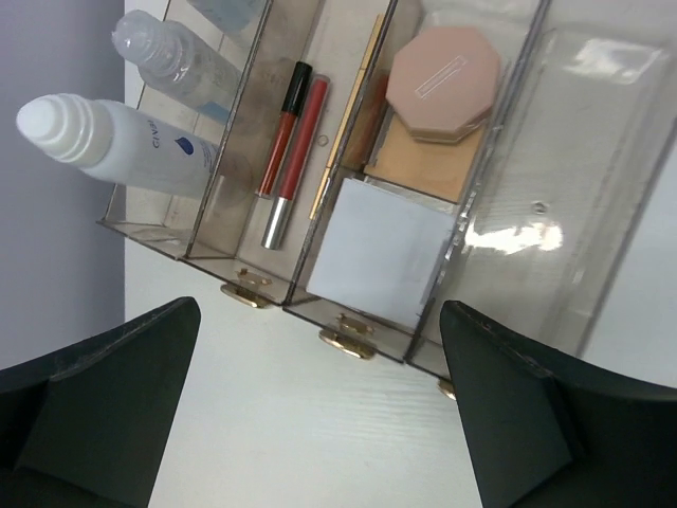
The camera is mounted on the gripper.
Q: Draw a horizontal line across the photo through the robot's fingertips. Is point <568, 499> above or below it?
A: below
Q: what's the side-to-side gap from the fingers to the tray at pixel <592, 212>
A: 16.6 cm to the right
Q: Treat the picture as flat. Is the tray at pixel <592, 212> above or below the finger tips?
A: above
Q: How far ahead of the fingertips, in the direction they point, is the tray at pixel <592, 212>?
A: 10.5 cm
